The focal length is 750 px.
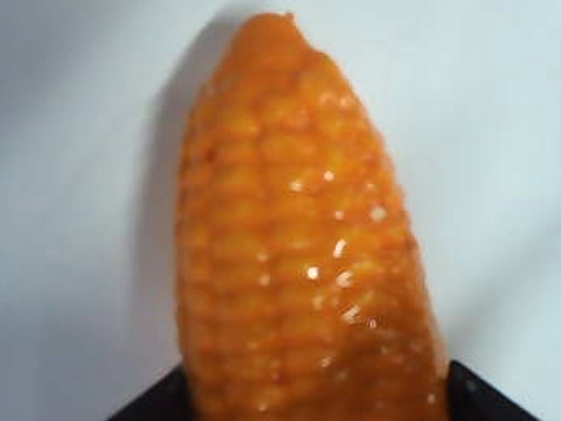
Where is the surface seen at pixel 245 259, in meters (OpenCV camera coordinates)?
(-0.005, 0.007, 0.112)

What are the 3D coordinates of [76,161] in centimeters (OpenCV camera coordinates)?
(-3.9, -0.9, 14.5)

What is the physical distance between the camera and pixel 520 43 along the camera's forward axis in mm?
153

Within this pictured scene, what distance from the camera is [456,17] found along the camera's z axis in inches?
5.82

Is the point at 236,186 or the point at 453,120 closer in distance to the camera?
the point at 236,186

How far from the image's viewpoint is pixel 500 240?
0.16 metres

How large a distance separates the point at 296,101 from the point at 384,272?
0.03 m

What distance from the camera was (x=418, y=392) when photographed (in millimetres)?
112

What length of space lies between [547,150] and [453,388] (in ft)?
0.21

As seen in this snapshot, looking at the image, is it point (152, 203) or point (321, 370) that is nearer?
point (321, 370)

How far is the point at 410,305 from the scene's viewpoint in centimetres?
11.5

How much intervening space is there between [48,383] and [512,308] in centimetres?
9.8

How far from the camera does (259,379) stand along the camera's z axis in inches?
4.35

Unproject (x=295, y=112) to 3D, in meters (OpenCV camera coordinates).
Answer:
(0.002, -0.015, 0.115)

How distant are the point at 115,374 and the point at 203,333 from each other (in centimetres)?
4.4

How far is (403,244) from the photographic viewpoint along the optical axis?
118mm

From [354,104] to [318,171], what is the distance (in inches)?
0.62

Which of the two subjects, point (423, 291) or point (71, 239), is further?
point (71, 239)

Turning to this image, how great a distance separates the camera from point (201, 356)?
0.12 meters

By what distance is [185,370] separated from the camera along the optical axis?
0.12 metres
